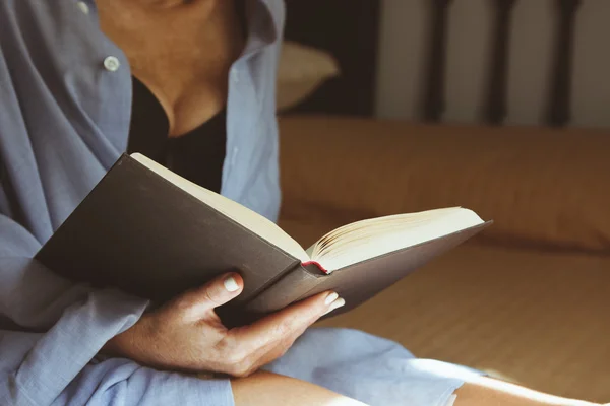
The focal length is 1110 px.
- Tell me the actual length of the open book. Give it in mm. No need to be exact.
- 264 mm
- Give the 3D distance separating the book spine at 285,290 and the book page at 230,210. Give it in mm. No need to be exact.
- 73 mm
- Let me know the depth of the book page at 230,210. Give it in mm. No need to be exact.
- 659 mm
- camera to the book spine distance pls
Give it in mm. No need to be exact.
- 699 mm
